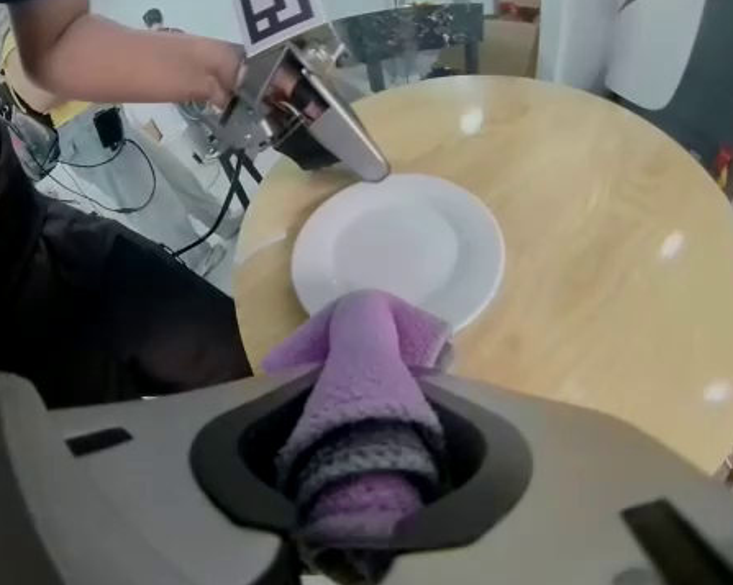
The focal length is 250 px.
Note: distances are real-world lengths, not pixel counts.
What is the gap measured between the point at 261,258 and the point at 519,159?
0.268 m

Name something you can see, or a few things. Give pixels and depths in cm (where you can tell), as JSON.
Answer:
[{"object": "plate", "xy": [396, 244], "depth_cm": 18.4}, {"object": "cloth", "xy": [359, 369]}, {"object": "table", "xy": [609, 254]}]

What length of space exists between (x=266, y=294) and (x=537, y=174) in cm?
26.4

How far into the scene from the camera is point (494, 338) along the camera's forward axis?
0.468 ft

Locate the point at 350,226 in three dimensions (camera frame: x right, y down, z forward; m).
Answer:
(-0.014, -0.054, 0.199)

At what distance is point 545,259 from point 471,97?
0.987 feet

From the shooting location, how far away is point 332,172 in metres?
0.245

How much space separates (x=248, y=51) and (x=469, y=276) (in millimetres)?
224

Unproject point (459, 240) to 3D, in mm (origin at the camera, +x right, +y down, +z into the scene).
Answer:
(69, -37, 173)

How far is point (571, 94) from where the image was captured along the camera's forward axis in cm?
25.2

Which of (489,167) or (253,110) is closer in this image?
(253,110)

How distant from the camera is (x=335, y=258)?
19.0 centimetres

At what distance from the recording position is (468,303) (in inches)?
5.91

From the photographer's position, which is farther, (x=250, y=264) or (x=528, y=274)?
(x=250, y=264)

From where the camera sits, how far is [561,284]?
0.474ft

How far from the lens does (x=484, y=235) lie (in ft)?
0.538

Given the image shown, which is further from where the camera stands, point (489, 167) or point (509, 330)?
point (489, 167)

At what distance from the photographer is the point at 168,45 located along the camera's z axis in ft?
0.340
